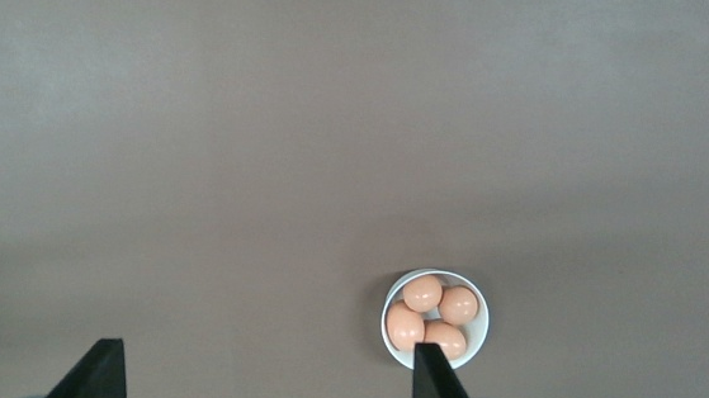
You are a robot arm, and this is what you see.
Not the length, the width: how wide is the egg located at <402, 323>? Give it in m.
0.041 metres.
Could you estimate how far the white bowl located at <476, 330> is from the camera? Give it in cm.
55.4 centimetres.
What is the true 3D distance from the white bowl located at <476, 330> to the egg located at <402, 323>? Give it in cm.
8.8 centimetres.
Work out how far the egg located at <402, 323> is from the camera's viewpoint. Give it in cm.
54.1 centimetres.
